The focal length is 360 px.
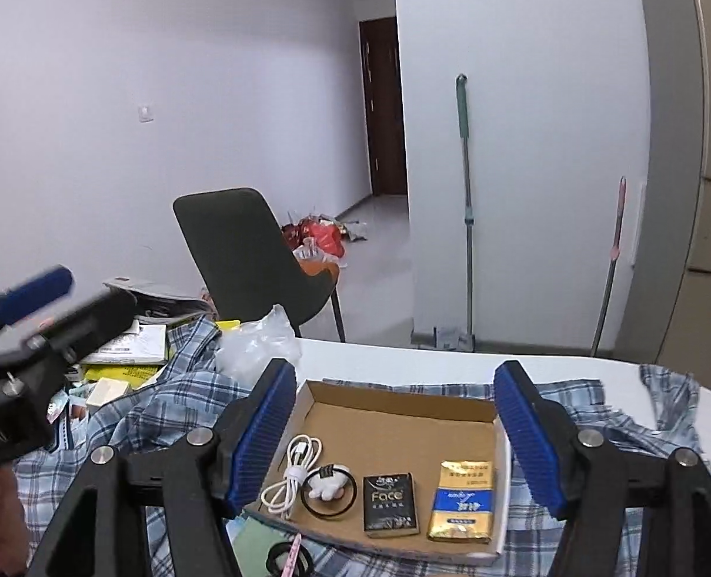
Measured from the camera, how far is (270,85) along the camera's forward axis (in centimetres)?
231.7

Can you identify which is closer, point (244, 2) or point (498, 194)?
point (498, 194)

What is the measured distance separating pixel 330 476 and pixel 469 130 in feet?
4.014

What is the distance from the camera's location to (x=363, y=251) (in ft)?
9.402

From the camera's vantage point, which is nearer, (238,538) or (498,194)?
(238,538)

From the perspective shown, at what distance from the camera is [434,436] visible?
0.376 m

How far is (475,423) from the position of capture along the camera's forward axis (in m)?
0.382

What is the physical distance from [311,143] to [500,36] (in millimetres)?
2229

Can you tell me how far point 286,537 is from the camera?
28.1 centimetres

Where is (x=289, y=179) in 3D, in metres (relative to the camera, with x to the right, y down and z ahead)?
(-0.539, -0.858, 2.752)

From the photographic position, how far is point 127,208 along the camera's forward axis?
4.874 feet

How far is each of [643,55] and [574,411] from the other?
1.264 m

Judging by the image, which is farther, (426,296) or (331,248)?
(331,248)

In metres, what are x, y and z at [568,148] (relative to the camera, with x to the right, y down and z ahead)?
(0.748, -0.496, 1.050)

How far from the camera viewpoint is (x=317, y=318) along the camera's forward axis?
2.059 m

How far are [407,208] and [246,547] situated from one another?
3746 millimetres

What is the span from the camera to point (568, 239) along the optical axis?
3.914ft
